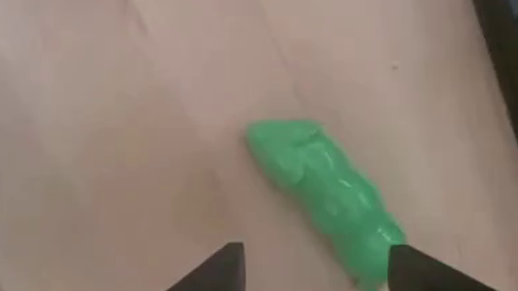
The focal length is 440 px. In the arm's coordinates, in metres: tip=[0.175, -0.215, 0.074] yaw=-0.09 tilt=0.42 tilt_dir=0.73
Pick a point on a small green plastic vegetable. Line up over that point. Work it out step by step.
Small green plastic vegetable: pixel (325, 201)
Spot straight below the gripper: (236, 228)
Offset right in the picture ≈ 0.030 m
Offset up in the picture ≈ 0.012 m
Picture right, in the arm's axes = (cos(yaw), sin(yaw)) = (cos(-0.09), sin(-0.09)) = (0.996, -0.090)
Picture up, in the arm's axes = (-sin(yaw), cos(yaw)) = (0.090, 0.996)
Move = offset right × picture right + offset up × picture up = 0.030 × (0.996, -0.090) + 0.012 × (0.090, 0.996) = (0.031, 0.009) m
Target = tip + move = (0.175, -0.215) + (0.031, 0.009) = (0.206, -0.206) m
Distance to move = √(0.031² + 0.009²) = 0.032 m
Lined up before the move (within 0.02 m)? 0.032 ≥ 0.02, so no
